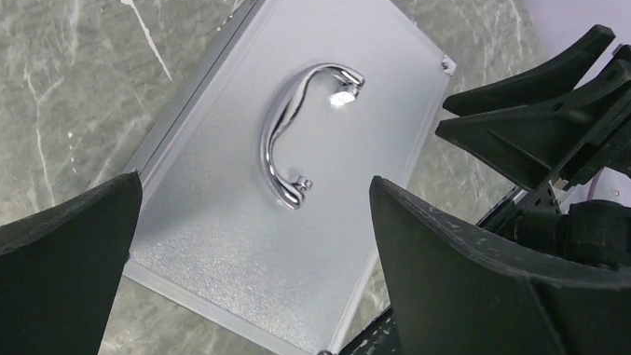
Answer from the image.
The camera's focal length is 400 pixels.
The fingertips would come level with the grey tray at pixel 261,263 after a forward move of 9 mm.
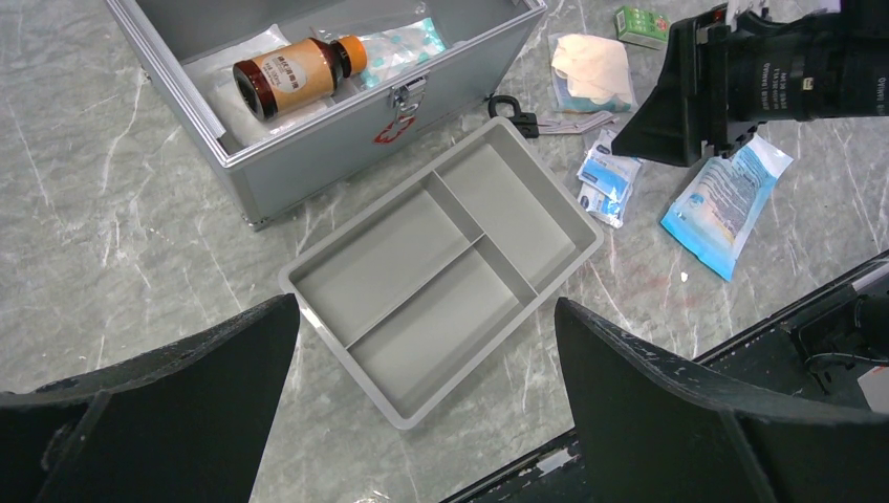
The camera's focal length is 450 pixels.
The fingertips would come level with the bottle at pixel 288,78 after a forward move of 226 mm.
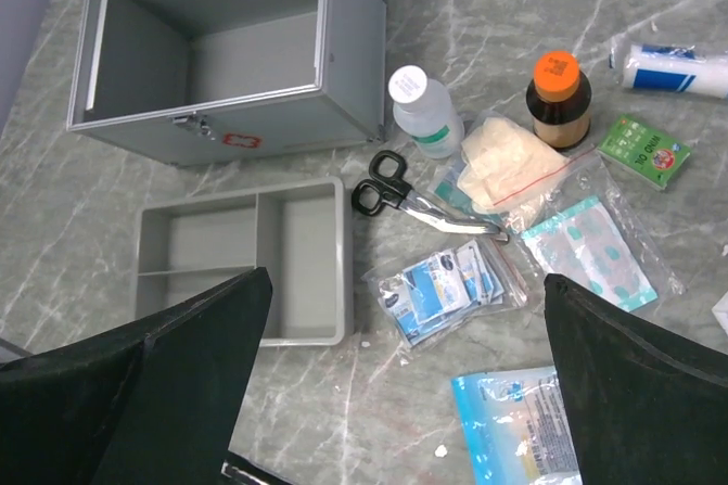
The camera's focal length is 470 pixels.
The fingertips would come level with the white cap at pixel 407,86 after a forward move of 203 mm.
